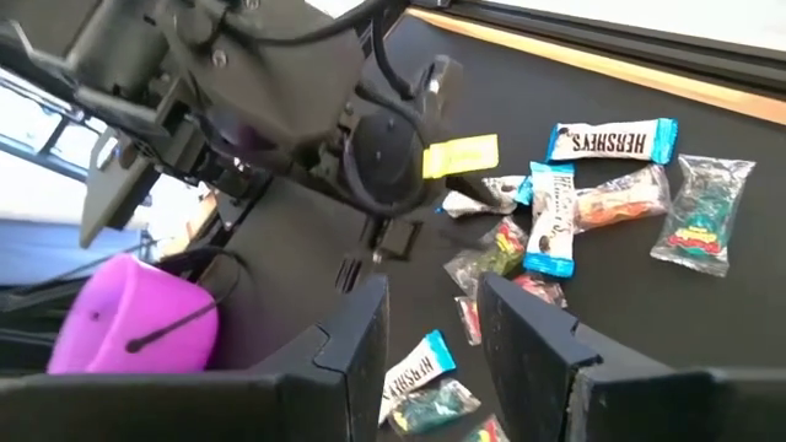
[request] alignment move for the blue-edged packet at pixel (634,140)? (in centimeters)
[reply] 15.7cm to the right; 1.0cm up
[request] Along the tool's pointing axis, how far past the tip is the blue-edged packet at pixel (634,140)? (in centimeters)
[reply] approximately 19.1cm
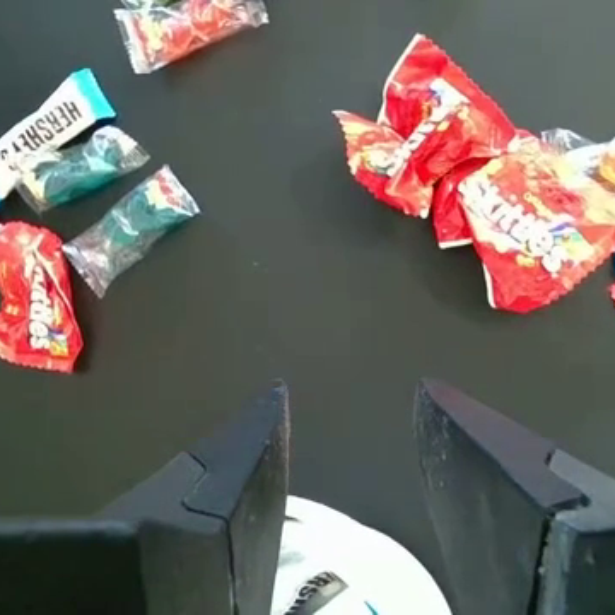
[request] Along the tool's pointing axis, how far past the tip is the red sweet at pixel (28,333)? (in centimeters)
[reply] approximately 17.2cm
